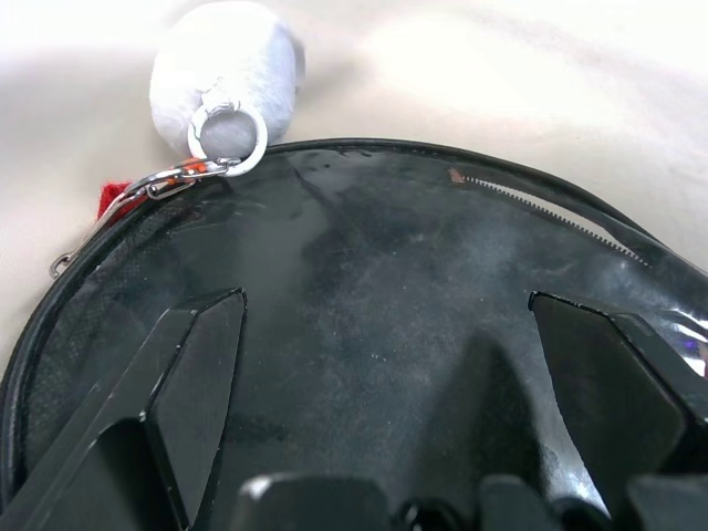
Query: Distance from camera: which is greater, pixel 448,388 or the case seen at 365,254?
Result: The case seen at 365,254.
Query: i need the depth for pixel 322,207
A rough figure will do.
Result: 13 cm.
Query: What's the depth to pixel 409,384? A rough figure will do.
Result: 10 cm.
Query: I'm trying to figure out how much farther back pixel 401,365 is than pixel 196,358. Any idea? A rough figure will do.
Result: 3 cm.
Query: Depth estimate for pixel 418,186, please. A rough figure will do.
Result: 14 cm.
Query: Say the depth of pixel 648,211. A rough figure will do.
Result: 15 cm.
